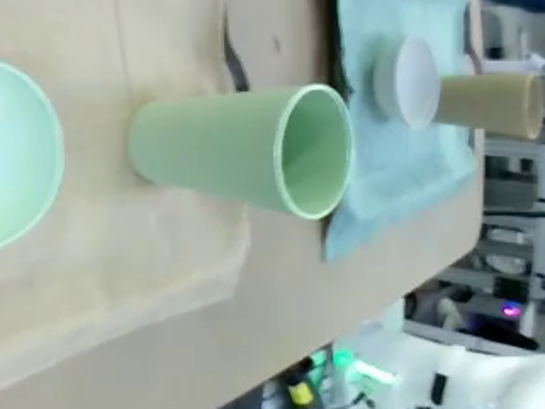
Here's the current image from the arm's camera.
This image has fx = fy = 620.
How wide must the gripper open to fit around the mint green tumbler seen at (270, 150)? Tell me briefly. About 2.7 inches, judging by the image.
What is the maximum extent of the mint green tumbler seen at (270, 150)? Tell me briefly. close to 6.6 inches
Of the mint green tumbler seen at (270, 150) and the tan tumbler seen at (501, 104), which lies nearer to the camera? Answer in a sentence. The closer one is the mint green tumbler.
